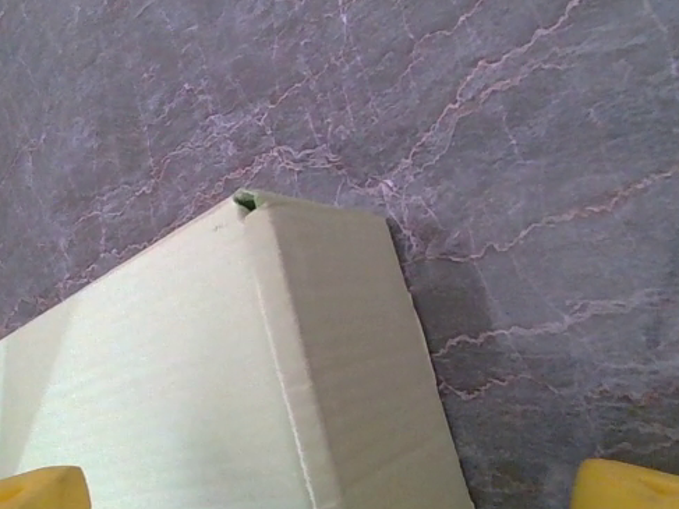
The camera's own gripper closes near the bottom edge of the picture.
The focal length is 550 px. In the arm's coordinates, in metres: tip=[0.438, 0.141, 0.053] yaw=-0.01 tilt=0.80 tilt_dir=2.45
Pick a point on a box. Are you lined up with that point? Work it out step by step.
Box: pixel (181, 427)
Going straight down, the gripper lands at: (328, 487)
Offset right in the picture ≈ -0.026 m
Offset up in the picture ≈ 0.008 m
Picture right, in the arm's axes = (cos(yaw), sin(yaw)) = (cos(-0.01), sin(-0.01)) = (1.000, -0.010)
Picture up, in the arm's axes = (-sin(yaw), cos(yaw)) = (0.010, 1.000)
Move = offset right × picture right + offset up × picture up = -0.026 × (1.000, -0.010) + 0.008 × (0.010, 1.000) = (-0.026, 0.008) m
New position = tip + move = (0.438, 0.141) + (-0.026, 0.008) = (0.412, 0.149) m
Distance to move = √((-0.026)² + 0.008²) = 0.027 m
Lined up (within 0.02 m)? 0.027 ≥ 0.02, so no
